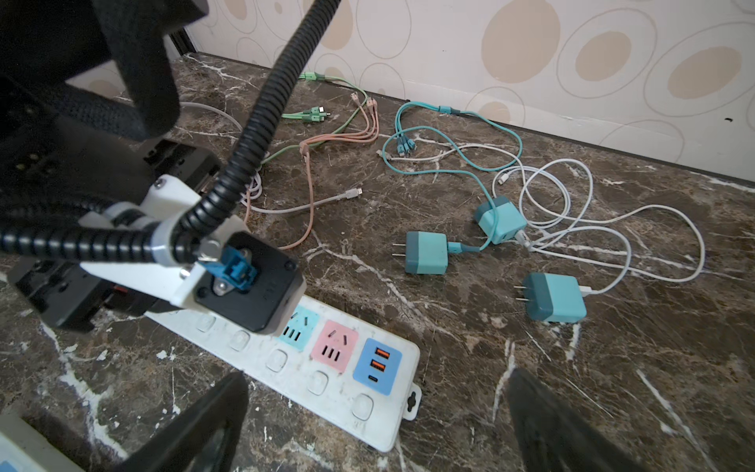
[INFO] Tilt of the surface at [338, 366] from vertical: 89 degrees
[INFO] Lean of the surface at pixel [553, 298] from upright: 88 degrees
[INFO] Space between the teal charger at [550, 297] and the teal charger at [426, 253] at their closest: 8 cm
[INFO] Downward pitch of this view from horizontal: 56 degrees
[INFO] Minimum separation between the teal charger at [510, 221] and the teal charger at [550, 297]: 5 cm
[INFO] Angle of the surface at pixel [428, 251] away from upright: 87 degrees
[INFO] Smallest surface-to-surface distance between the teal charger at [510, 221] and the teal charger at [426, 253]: 5 cm
